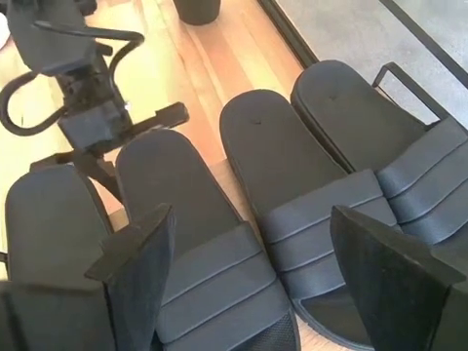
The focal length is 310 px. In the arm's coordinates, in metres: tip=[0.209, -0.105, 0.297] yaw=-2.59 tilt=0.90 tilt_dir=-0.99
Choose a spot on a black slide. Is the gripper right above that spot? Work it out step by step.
Black slide: at (440, 181)
Going straight down, the gripper lands at: (243, 288)
Error right in the image ≈ 0.146 m
Error up in the image ≈ 0.072 m
Image right, in the arm's axes = (cos(yaw), sin(yaw)) = (cos(-2.59), sin(-2.59)) = (-0.852, -0.524)
Image up, in the arm's axes = (-sin(yaw), cos(yaw)) = (0.524, -0.852)
Move = error right × image right + error up × image up = 0.146 × (-0.852, -0.524) + 0.072 × (0.524, -0.852) = (-0.087, -0.138) m
New position = tip + move = (0.209, -0.105) + (-0.087, -0.138) = (0.122, -0.243) m
Length of the move = √((-0.087)² + (-0.138)²) = 0.163 m
Lined up (within 0.02 m)? 0.163 ≥ 0.02, so no
